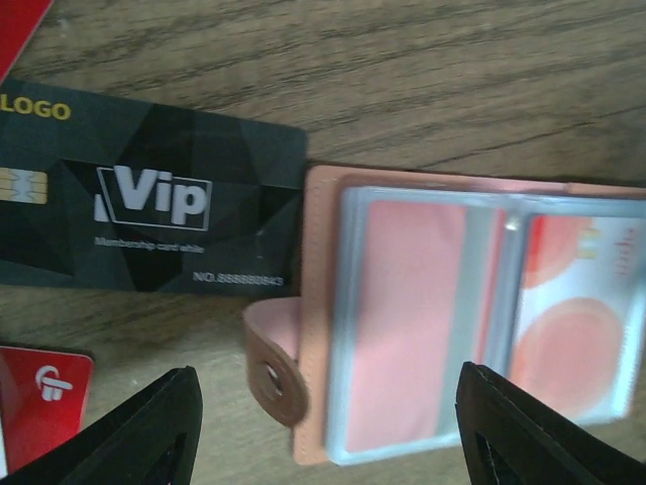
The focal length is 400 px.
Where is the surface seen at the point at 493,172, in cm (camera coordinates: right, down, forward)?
(6.1, -2.7, 14.4)

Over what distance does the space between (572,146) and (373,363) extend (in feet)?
0.372

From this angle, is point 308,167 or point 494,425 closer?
point 494,425

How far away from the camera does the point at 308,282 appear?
0.125 m

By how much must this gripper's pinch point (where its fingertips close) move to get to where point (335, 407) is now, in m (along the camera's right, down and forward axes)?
(0.002, 0.019, 0.036)

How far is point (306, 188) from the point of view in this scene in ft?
0.409

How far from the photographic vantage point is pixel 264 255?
0.125 m

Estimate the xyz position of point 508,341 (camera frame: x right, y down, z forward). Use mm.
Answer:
(68, 36, 147)

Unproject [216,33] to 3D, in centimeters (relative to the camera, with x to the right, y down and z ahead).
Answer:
(-3.1, -6.0, 11.0)

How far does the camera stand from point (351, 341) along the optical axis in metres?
0.129

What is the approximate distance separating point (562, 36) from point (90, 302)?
0.182 meters

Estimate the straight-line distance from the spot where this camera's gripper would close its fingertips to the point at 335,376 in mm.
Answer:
36

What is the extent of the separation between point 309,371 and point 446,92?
0.104m

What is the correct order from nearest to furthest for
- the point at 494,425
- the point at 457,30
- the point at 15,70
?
1. the point at 494,425
2. the point at 15,70
3. the point at 457,30

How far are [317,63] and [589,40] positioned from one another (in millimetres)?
106

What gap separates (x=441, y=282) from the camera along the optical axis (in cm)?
13.4

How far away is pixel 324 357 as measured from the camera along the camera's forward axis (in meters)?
0.130

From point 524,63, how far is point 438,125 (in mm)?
41

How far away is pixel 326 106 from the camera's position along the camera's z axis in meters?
0.123

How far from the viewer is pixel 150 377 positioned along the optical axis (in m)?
0.122

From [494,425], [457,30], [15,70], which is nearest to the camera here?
[494,425]

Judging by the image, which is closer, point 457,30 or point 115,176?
point 115,176

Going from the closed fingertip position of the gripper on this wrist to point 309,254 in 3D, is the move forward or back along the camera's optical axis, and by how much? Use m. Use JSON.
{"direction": "forward", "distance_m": 0.030}

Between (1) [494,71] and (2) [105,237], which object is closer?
(2) [105,237]

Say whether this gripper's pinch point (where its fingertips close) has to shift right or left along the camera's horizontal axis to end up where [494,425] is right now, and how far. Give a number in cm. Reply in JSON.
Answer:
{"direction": "right", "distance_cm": 3.2}

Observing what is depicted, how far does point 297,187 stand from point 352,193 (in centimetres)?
1.8

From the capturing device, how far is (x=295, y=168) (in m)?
0.123
